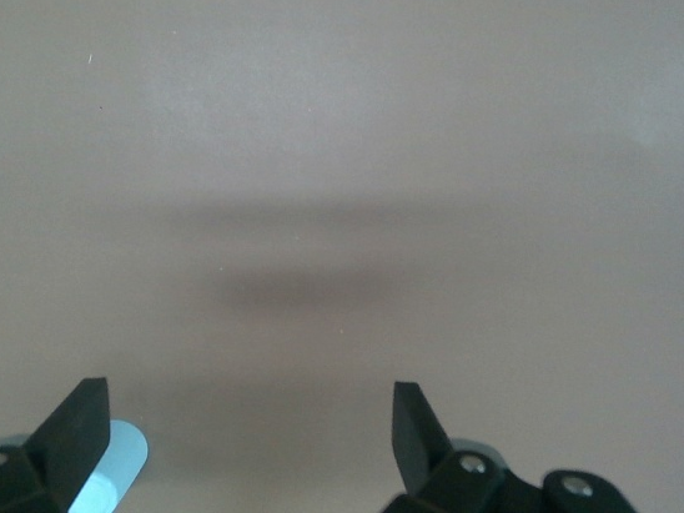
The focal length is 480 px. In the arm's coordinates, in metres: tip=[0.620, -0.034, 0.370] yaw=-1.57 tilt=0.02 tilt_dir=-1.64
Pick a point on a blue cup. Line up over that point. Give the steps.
Blue cup: at (116, 468)
Where the gripper would land: (268, 230)
Error right in the picture ≈ -0.162 m
Error up in the picture ≈ -0.237 m
Picture right, in the arm's axes = (cos(yaw), sin(yaw)) = (cos(-1.57), sin(-1.57)) = (0.001, -1.000)
Picture up, in the arm's axes = (-sin(yaw), cos(yaw)) = (1.000, 0.001)
Move = error right · picture right + error up · picture up = -0.162 · (0.001, -1.000) + (-0.237) · (1.000, 0.001) = (-0.237, 0.162) m
Goal = tip + move = (0.620, -0.034) + (-0.237, 0.162) = (0.383, 0.128) m
Distance to move = √((-0.237)² + 0.162²) = 0.287 m
Lined up already (within 0.02 m)? 0.287 ≥ 0.02, so no
